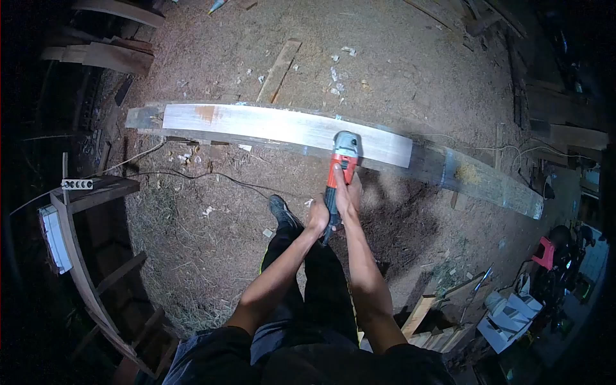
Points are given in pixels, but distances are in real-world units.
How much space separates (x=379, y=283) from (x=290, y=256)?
0.677 ft

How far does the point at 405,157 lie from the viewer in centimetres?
55.4

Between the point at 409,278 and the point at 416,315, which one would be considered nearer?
the point at 416,315

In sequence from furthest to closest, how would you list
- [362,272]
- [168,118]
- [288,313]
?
[168,118] → [288,313] → [362,272]

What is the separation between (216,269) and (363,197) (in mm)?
1138

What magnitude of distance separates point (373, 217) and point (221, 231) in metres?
0.981

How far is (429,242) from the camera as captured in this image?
1.205 m

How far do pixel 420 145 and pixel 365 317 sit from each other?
53.8cm

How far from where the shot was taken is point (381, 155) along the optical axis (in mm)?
558

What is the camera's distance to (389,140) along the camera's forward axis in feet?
1.792

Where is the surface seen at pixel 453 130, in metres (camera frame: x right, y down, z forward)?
(0.900, -0.405, 0.986)

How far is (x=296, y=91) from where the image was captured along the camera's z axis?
98.5 cm

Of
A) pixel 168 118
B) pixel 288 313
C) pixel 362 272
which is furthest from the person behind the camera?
pixel 168 118

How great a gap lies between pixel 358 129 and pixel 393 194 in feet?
2.393

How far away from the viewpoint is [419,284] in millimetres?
1293

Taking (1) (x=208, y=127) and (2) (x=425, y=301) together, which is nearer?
(1) (x=208, y=127)

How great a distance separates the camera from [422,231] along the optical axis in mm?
1186

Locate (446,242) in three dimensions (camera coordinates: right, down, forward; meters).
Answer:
(1.009, 0.363, 1.211)

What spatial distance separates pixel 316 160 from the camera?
1104mm

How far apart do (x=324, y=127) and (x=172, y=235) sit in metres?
1.346

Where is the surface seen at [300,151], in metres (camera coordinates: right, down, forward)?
(-0.040, -0.132, 0.605)

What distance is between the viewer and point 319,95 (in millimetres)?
988

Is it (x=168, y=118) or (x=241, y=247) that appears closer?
(x=168, y=118)
